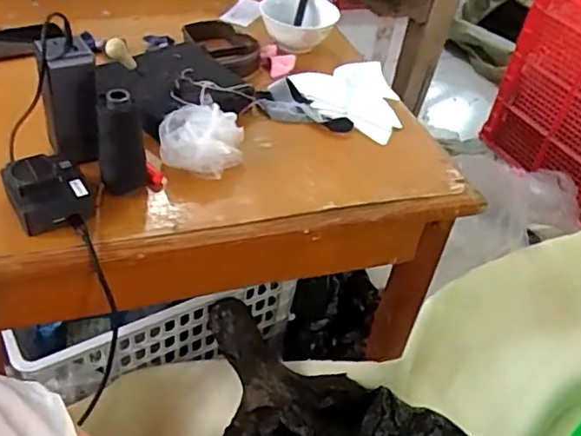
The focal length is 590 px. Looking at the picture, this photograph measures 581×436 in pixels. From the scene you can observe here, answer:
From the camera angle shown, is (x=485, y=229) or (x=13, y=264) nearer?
(x=13, y=264)

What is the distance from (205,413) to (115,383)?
0.493ft

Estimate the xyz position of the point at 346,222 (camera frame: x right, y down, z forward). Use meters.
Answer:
(0.063, 0.005, 0.660)

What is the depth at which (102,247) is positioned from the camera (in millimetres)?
579

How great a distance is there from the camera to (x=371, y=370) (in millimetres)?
929

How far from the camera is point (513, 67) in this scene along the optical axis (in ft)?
5.644

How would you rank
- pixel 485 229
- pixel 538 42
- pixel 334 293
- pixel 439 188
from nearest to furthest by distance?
pixel 439 188 < pixel 334 293 < pixel 485 229 < pixel 538 42

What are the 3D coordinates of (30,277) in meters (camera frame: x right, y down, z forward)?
(-0.251, 0.057, 0.565)

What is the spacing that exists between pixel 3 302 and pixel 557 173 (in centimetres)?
141.6

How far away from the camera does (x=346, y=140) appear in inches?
29.83

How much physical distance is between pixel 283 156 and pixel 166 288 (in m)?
0.209

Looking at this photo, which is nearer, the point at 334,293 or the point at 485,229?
the point at 334,293

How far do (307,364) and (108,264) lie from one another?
18.16 inches

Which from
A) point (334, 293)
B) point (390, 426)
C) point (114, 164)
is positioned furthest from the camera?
point (334, 293)

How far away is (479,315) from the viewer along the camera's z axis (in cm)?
120.4

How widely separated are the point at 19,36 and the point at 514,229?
1.095 metres

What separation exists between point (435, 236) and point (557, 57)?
3.612 feet

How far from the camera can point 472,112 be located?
2.067 metres

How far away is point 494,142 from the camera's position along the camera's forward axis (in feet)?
5.778

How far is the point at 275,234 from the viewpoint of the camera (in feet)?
2.094

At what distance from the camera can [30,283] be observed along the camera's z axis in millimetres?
575

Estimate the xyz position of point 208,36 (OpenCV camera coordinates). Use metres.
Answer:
(-0.126, -0.280, 0.912)

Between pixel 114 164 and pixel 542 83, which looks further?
pixel 542 83
